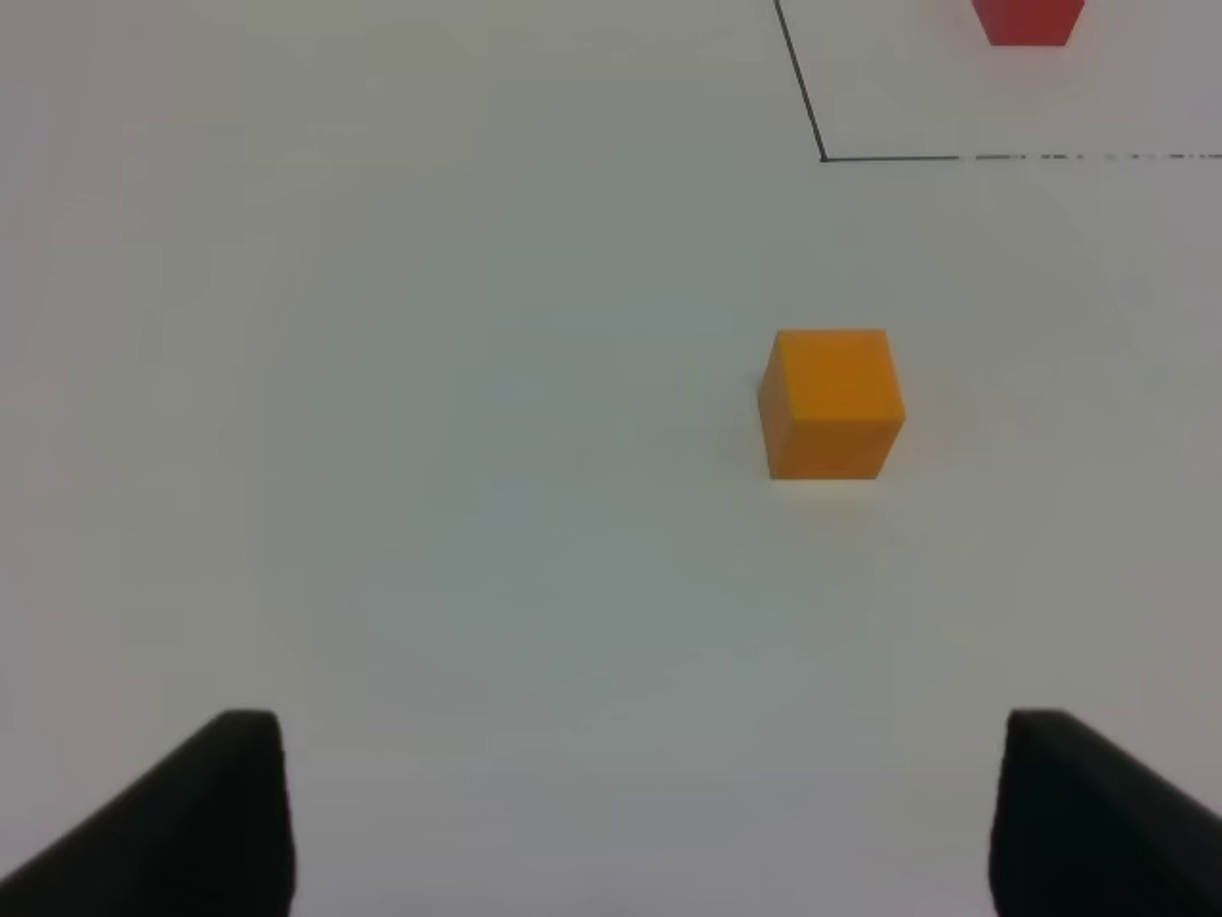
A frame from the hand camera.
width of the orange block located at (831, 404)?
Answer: about 5.4 centimeters
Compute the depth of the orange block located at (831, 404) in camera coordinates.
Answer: about 39.1 centimeters
